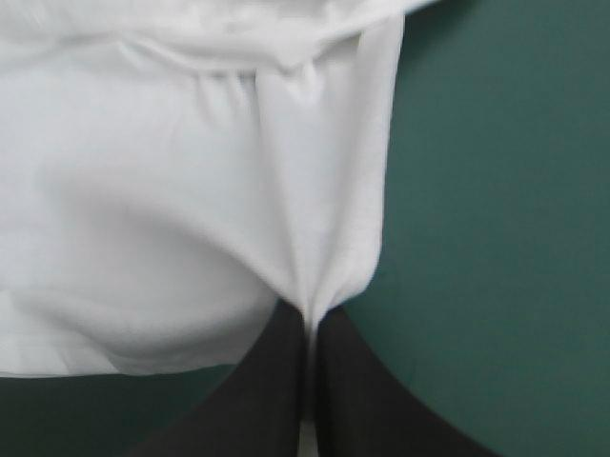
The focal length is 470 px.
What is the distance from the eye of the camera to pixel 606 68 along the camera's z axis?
13.34 inches

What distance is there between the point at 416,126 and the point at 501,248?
0.345ft

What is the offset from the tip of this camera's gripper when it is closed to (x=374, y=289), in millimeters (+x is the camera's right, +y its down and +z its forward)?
(48, 27, 210)

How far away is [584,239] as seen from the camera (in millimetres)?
324

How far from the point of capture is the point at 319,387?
0.323 feet

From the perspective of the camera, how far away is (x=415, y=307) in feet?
1.077

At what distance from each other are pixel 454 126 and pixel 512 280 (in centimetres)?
11.6

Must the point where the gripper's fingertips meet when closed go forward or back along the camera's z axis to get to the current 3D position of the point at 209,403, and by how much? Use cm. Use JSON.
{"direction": "back", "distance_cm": 5.0}

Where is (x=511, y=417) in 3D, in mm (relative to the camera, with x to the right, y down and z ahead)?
(135, 138, 310)

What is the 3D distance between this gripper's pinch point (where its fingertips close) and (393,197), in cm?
23.0

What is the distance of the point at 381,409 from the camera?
0.234 ft

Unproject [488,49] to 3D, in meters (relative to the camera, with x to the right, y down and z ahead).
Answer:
(0.135, -0.116, 0.348)

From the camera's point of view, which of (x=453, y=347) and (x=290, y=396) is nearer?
(x=290, y=396)

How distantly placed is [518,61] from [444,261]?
0.155m

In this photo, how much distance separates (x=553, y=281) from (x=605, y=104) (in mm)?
131

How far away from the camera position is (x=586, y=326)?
1.037 ft

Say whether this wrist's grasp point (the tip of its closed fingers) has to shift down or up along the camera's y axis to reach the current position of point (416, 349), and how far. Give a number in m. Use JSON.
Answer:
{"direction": "down", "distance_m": 0.066}

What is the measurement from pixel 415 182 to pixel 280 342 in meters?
0.265

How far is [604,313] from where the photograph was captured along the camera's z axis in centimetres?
31.6

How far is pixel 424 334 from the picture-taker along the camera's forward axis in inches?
12.78

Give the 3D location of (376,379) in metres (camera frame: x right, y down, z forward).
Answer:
(0.012, 0.030, 0.081)

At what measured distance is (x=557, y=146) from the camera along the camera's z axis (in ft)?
1.099

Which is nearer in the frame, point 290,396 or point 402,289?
point 290,396

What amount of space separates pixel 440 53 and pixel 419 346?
0.698 feet
